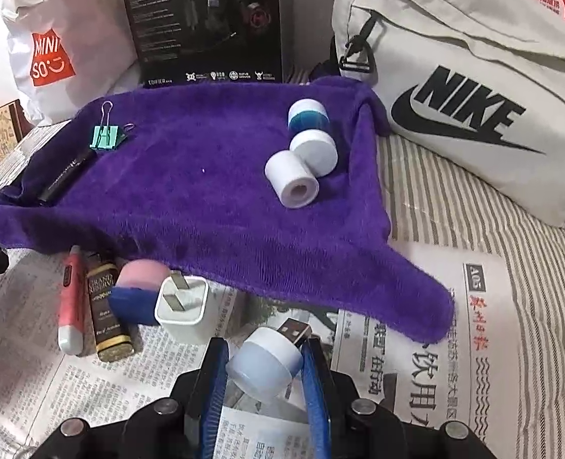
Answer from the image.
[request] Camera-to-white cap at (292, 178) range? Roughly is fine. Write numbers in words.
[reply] Twenty centimetres.
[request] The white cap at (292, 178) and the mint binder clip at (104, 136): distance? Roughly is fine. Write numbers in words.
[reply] Twenty-three centimetres.
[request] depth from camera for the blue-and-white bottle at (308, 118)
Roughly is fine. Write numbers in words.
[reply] Twenty-four centimetres.
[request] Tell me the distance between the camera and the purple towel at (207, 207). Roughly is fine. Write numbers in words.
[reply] Twenty-two centimetres.
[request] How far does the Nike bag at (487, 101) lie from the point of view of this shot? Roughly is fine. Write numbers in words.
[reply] Twenty centimetres.
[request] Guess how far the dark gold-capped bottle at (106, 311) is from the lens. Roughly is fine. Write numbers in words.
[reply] Sixteen centimetres.
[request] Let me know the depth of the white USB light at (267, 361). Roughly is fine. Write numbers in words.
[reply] Ten centimetres.
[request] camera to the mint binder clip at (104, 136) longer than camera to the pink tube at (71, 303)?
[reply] Yes.
